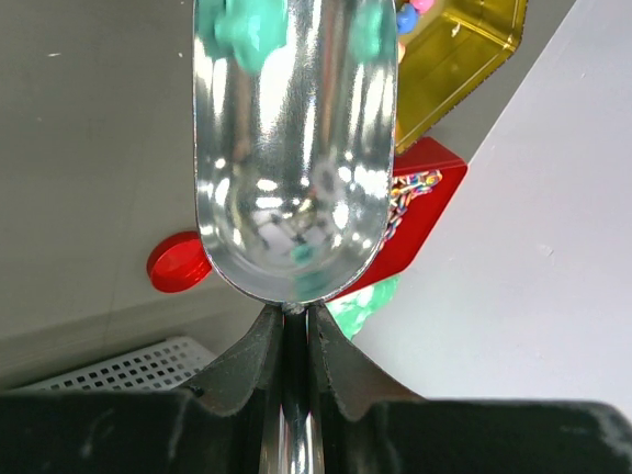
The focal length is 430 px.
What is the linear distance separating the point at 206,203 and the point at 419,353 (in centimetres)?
72.2

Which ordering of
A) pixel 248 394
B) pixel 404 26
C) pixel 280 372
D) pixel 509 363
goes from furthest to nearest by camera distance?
pixel 509 363, pixel 404 26, pixel 280 372, pixel 248 394

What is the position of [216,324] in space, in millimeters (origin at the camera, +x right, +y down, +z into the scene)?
(-118, 103, 505)

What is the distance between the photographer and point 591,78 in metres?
0.55

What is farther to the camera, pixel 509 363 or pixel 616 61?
pixel 509 363

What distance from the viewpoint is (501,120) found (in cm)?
63.4

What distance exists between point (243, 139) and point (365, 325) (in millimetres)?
771

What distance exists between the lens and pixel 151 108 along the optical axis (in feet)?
0.93

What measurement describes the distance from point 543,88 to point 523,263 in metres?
0.25

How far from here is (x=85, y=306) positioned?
35.3 centimetres

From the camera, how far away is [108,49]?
0.24 metres

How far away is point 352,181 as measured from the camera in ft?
0.42

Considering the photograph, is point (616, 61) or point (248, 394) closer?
point (248, 394)

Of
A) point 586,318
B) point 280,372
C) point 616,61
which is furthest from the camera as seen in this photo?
point 586,318

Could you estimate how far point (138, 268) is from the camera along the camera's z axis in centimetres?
36.5

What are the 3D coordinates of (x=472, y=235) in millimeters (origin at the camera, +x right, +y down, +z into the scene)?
(248, -2, 685)

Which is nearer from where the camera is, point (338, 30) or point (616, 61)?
point (338, 30)

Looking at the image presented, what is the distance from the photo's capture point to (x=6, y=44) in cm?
21.1

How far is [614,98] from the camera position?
0.54 m

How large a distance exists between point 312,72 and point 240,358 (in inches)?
3.09

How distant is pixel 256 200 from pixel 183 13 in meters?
0.19

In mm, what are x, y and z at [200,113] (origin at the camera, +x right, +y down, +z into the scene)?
(-33, -35, 122)

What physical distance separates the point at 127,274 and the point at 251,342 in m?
0.30
